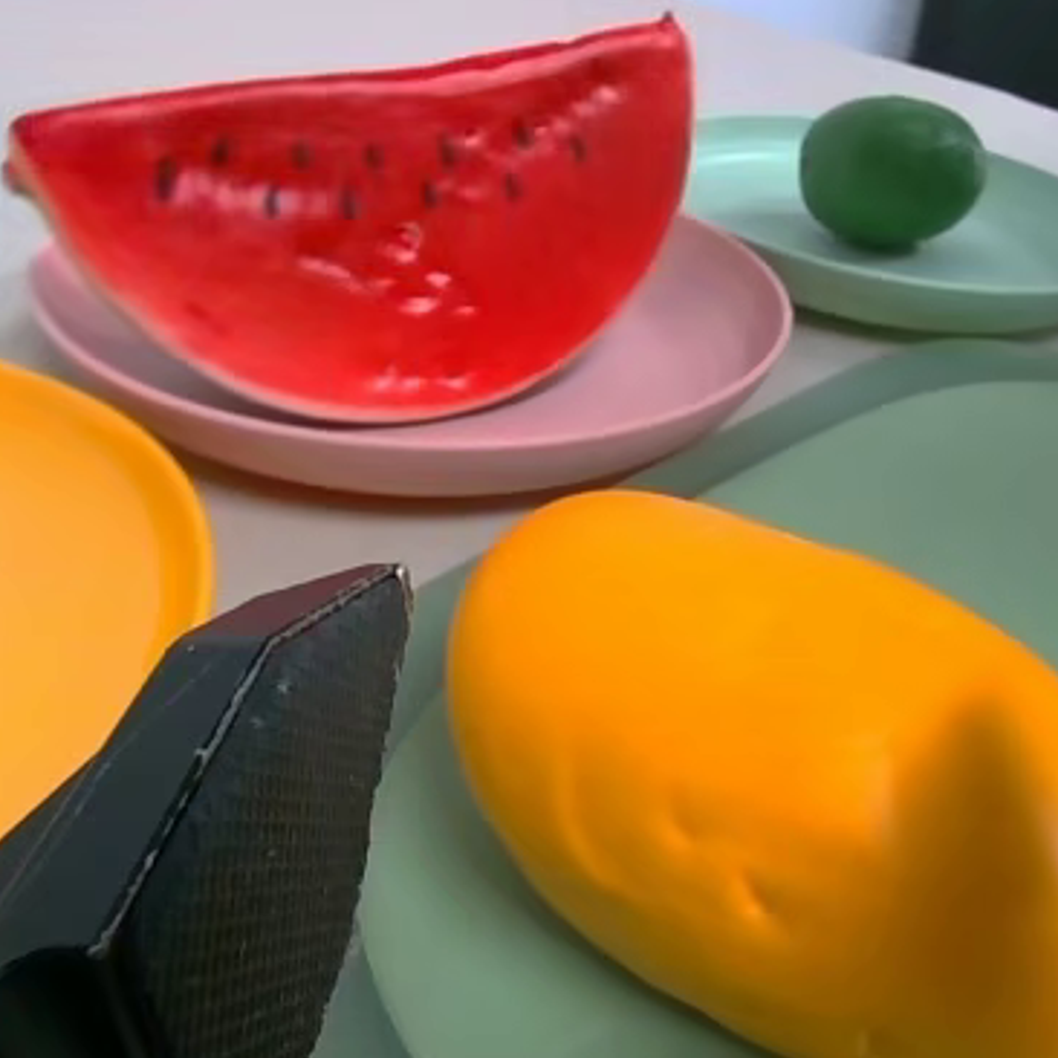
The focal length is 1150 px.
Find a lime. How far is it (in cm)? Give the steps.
Pixel: (888, 174)
Endpoints: (799, 174), (984, 174)
Apparent size = 984 − 799 = 185 px
Physical size ≈ 6.4 cm
Distance from the camera = focal length × physical size / apparent size = 1150 × 6.4 / 185 = 39.8 cm
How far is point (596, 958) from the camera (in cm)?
15.0
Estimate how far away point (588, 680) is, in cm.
13.3
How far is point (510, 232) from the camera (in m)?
0.27
